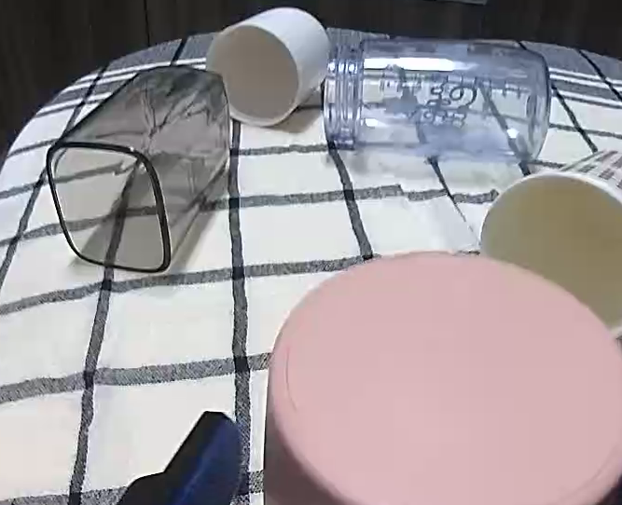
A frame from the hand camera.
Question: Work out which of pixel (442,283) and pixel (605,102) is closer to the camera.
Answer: pixel (442,283)

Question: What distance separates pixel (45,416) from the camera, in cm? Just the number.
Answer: 19.8

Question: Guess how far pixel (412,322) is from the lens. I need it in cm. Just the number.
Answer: 8.9

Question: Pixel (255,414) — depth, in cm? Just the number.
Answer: 20.1

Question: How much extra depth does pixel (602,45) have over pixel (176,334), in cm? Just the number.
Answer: 65.8

